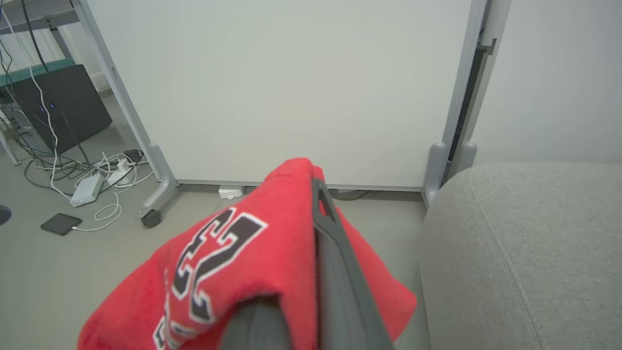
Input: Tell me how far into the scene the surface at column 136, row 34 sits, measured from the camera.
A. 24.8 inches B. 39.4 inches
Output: A.
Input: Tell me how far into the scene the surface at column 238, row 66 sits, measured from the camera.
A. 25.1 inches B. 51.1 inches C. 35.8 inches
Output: A.
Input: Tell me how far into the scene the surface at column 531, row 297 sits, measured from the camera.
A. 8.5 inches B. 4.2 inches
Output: A.
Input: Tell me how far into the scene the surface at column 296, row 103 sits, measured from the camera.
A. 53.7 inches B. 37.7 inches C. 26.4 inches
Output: C.
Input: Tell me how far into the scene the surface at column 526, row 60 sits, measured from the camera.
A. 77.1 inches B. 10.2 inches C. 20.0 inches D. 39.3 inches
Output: C.
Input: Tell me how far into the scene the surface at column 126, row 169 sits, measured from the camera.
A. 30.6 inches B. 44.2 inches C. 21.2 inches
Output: B.
